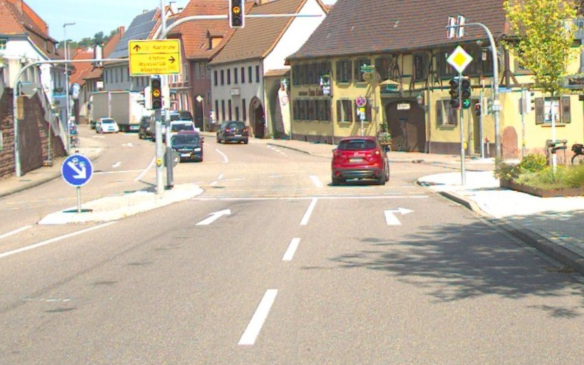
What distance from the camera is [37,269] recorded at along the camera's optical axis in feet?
44.9

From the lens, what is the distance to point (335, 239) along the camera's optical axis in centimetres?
1737

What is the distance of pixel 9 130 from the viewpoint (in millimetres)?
53759

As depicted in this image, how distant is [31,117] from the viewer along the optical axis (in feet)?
178

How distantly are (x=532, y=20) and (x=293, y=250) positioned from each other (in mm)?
14280

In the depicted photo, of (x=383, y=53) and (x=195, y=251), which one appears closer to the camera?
(x=195, y=251)

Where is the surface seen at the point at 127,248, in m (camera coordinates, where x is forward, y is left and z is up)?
(16.51, 2.33, -0.90)

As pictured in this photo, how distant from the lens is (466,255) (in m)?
14.7

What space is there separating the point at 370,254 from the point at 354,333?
6.29m

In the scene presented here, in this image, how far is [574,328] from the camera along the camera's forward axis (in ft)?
29.2

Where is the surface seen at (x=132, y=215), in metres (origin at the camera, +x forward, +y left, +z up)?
(24.00, 3.32, -0.64)

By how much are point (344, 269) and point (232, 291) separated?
2315 mm

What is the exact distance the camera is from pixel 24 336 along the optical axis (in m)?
9.09

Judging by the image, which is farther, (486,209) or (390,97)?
(390,97)

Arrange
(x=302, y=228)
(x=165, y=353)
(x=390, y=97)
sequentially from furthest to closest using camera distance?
(x=390, y=97), (x=302, y=228), (x=165, y=353)

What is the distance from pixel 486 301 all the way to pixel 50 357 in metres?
4.36

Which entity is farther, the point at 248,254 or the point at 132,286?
the point at 248,254

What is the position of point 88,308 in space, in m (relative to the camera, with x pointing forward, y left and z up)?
(10.50, 1.83, -1.09)

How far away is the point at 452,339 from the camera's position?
8500mm

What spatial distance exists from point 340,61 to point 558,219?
187ft

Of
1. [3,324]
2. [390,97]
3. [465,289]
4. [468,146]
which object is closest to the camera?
[3,324]

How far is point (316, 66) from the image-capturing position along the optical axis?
79.7 metres

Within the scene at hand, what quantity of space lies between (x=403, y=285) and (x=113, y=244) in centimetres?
654
